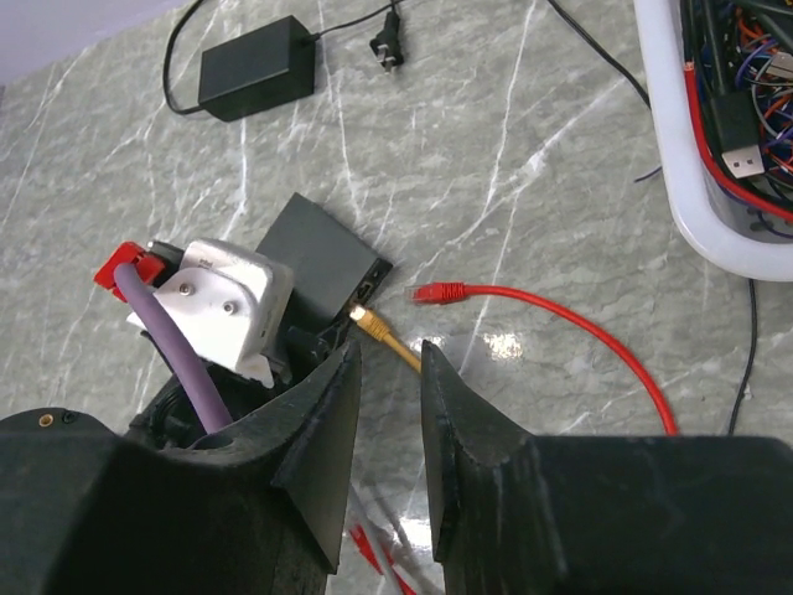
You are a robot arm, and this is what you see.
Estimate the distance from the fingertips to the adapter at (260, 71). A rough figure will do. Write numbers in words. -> Three hundred sixty millimetres
